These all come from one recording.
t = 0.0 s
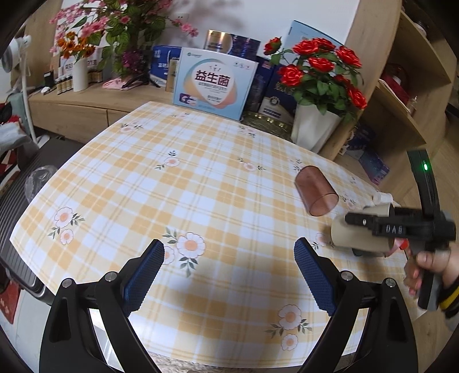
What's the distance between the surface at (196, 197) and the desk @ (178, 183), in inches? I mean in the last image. 1.7 inches
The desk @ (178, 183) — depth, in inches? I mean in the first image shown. 11.8 inches
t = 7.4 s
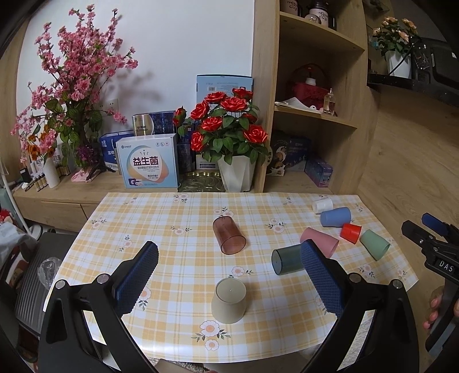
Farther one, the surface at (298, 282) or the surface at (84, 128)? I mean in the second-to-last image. The surface at (84, 128)
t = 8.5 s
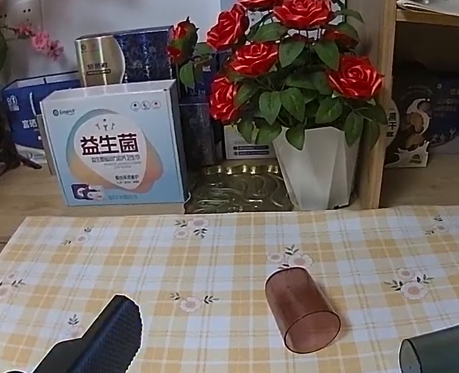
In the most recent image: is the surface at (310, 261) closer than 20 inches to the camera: No
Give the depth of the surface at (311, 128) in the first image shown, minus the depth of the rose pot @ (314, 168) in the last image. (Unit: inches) -6.7 inches
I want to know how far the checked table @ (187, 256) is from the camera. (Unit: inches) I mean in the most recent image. 25.3 inches
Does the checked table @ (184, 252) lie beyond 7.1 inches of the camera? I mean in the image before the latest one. Yes
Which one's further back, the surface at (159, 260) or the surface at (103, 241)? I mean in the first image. The surface at (103, 241)
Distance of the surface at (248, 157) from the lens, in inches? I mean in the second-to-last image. 24.1 inches
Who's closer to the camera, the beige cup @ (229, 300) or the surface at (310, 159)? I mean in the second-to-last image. The beige cup @ (229, 300)
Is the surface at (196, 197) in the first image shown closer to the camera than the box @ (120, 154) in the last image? Yes
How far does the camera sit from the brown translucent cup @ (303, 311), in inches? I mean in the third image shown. 17.1 inches
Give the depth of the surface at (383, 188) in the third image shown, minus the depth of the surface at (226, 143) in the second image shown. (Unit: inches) 11.4 inches
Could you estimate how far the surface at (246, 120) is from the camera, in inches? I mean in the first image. 25.4 inches
